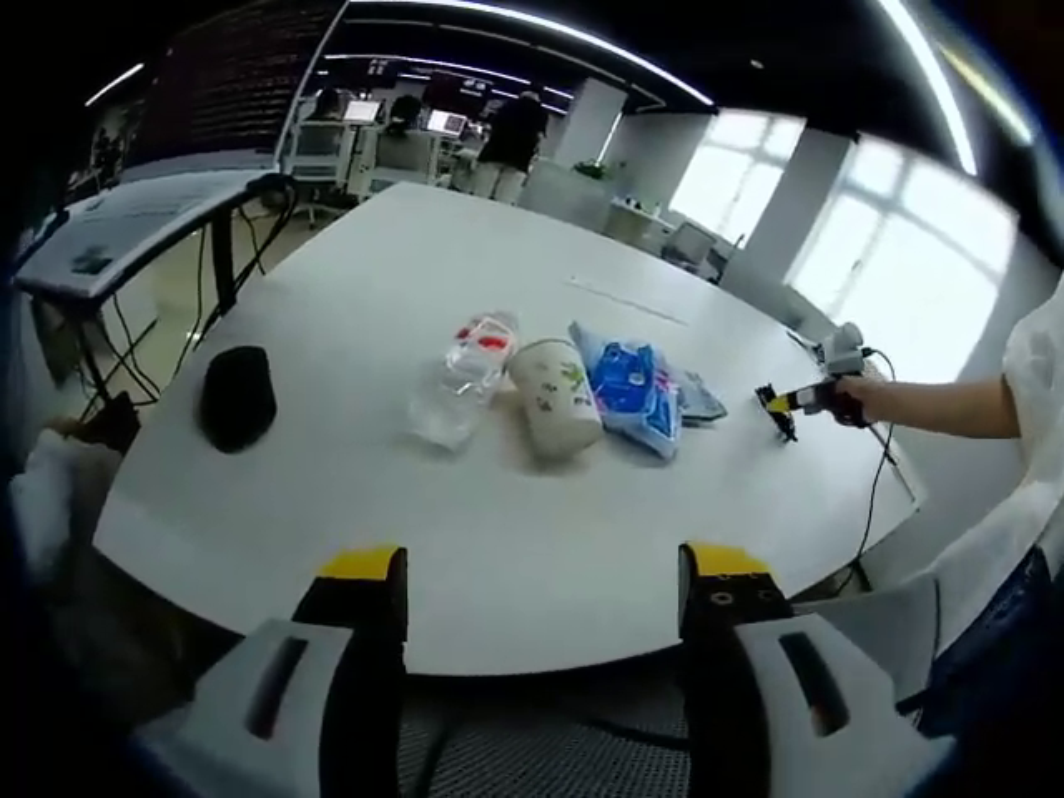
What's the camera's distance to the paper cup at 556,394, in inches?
Somewhere near 10.6 inches.

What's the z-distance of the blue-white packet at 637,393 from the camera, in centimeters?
35.9 centimeters, roughly.

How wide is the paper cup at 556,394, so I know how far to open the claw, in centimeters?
Approximately 5.6 centimeters.

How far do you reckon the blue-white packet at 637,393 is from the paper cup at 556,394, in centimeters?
~12.6 centimeters

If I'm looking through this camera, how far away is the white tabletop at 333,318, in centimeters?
Looks like 31.7 centimeters.

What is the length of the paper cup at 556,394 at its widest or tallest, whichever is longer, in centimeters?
Approximately 10.0 centimeters.

